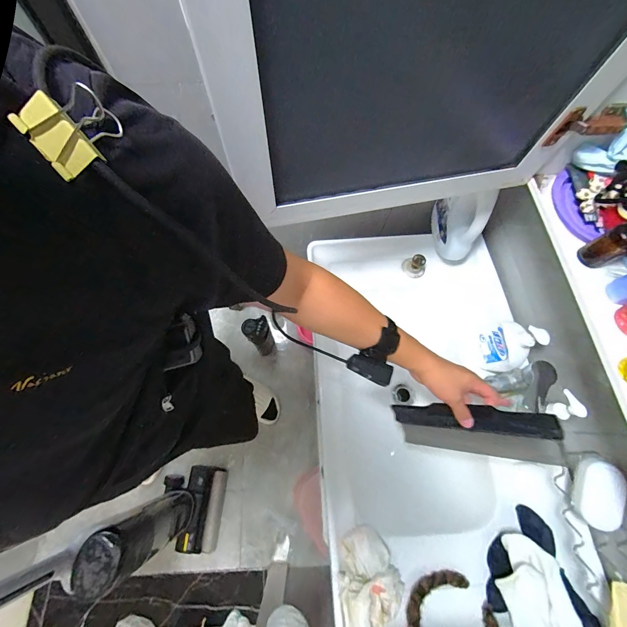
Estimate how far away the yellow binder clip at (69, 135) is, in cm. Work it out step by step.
Opposite edges: (38, 89), (104, 160)
Physical size: about 4.6 cm
Size in pixels = sqrt((104 - 38)^2 + (160 - 89)^2) = 97 px
Focal length: about 310 px
Depth = focal length * physical size / size in pixels = 310 * 4.6 / 97 = 14.7 cm
